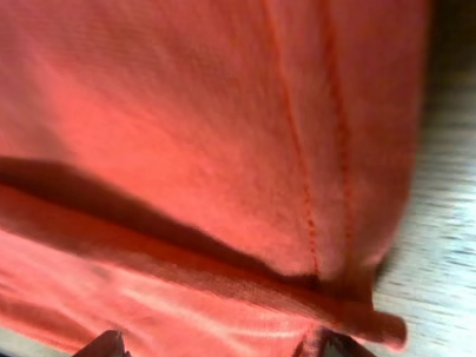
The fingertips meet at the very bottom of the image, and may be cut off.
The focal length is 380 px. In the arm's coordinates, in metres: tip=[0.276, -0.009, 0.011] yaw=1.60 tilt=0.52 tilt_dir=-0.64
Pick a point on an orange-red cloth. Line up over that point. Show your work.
Orange-red cloth: pixel (131, 158)
Spot straight below the gripper: (237, 313)
Gap right in the picture ≈ -0.028 m
Gap up in the picture ≈ 0.040 m
Picture right, in the arm's axes = (cos(yaw), sin(yaw)) = (cos(1.60), sin(1.60)) = (-0.029, 1.000)
Picture up, in the arm's axes = (-sin(yaw), cos(yaw)) = (-1.000, -0.029)
Move = gap right × picture right + gap up × picture up = -0.028 × (-0.029, 1.000) + 0.040 × (-1.000, -0.029) = (-0.039, -0.029) m
New position = tip + move = (0.276, -0.009) + (-0.039, -0.029) = (0.237, -0.038) m
Distance to move = √((-0.039)² + (-0.029)²) = 0.049 m
Lined up already (within 0.02 m)? 0.049 ≥ 0.02, so no
